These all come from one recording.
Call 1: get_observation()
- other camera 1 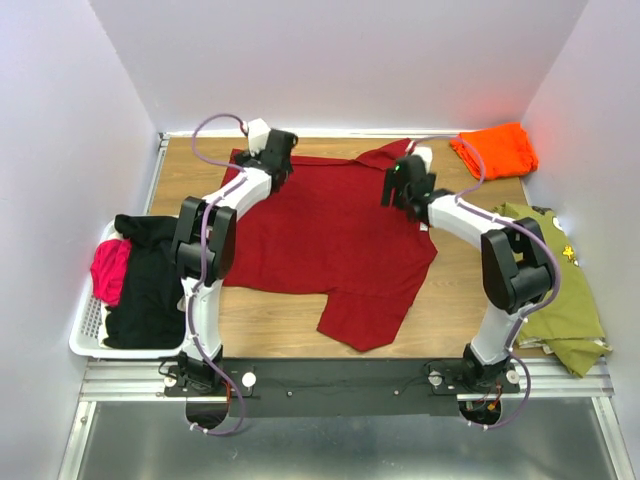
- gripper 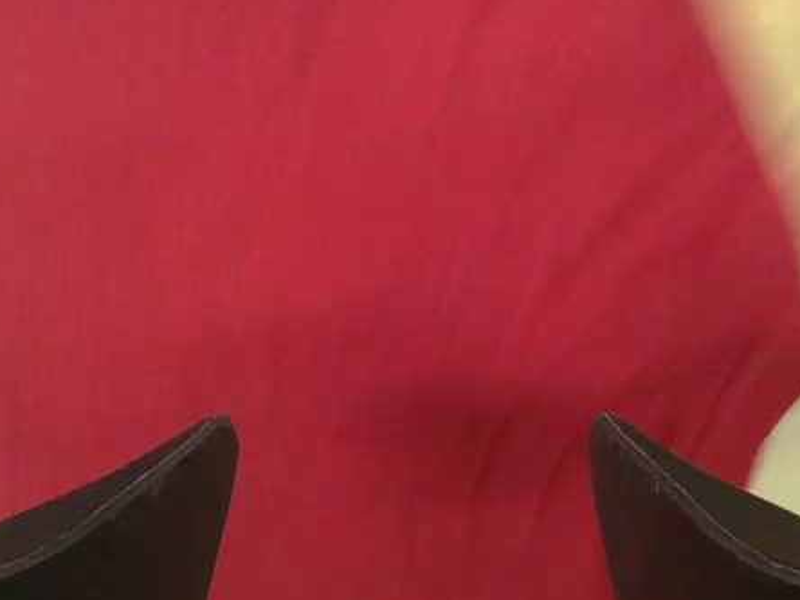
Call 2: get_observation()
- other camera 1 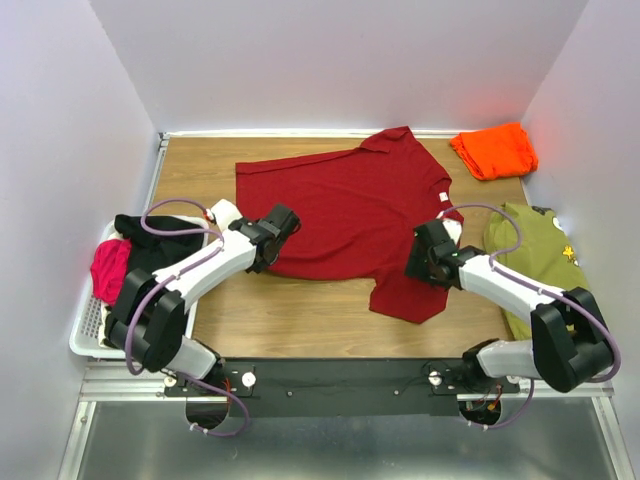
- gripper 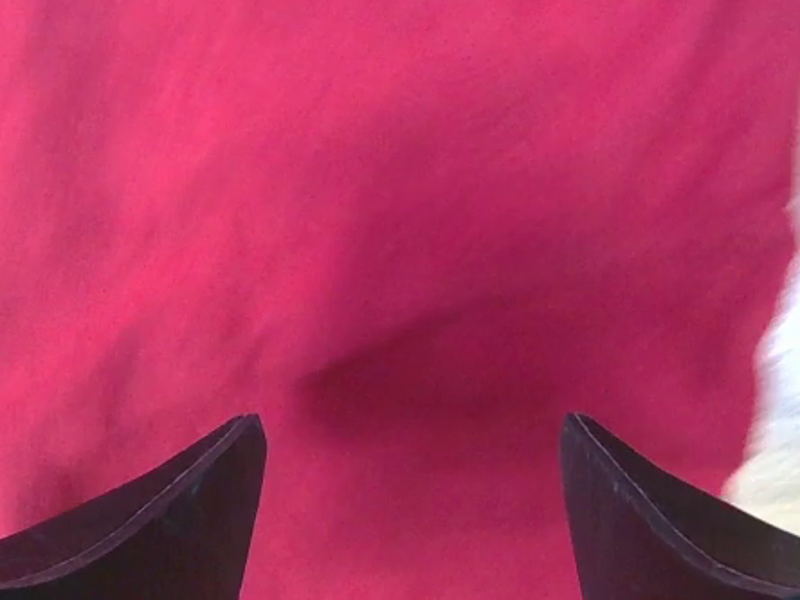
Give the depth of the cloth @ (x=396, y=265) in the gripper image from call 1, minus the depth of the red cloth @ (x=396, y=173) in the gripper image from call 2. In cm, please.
6.3cm
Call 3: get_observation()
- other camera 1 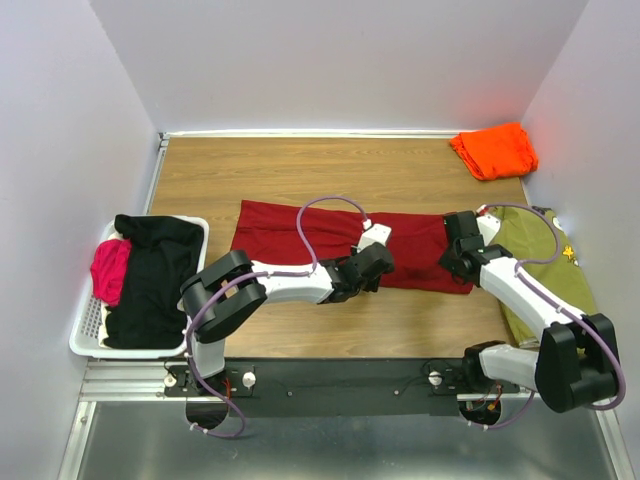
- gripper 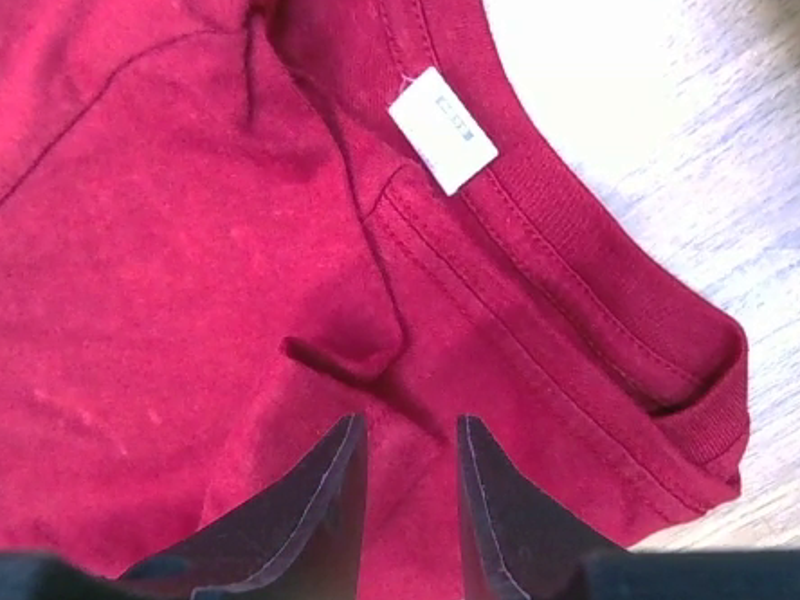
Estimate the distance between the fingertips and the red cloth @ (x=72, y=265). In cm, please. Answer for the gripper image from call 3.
Approximately 10.4cm
